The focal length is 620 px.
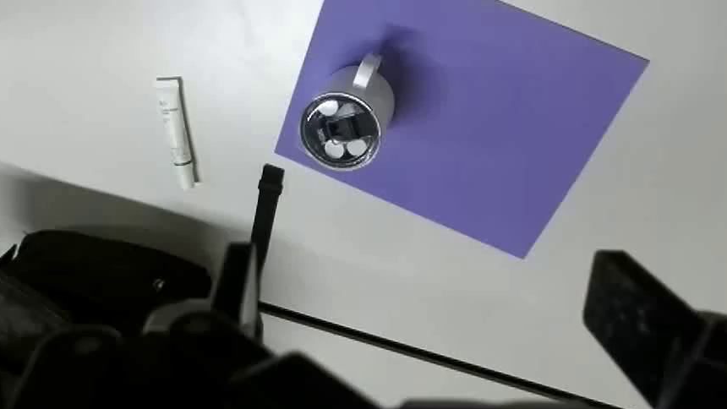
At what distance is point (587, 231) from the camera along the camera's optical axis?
73.8cm

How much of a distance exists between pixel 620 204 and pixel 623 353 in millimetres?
608

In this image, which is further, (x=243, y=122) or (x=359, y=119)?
(x=243, y=122)

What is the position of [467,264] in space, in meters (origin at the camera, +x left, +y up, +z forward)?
(-0.128, -0.075, 0.790)

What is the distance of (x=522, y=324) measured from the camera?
818 mm

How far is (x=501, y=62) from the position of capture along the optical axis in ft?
2.163

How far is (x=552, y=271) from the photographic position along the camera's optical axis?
772 mm

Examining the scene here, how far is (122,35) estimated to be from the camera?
725mm

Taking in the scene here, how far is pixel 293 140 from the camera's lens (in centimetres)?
74.9

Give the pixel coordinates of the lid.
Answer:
(341,131)

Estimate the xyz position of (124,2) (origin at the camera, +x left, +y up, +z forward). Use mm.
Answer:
(281, 237, 706)

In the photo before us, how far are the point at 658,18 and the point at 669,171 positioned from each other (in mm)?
166

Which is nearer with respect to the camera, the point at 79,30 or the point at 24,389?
the point at 24,389

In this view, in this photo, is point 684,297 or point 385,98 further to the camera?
point 684,297

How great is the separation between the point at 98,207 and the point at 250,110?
0.295 meters

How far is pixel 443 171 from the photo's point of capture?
2.395 ft

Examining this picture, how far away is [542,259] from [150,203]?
0.517m

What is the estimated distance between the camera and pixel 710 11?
0.606 metres
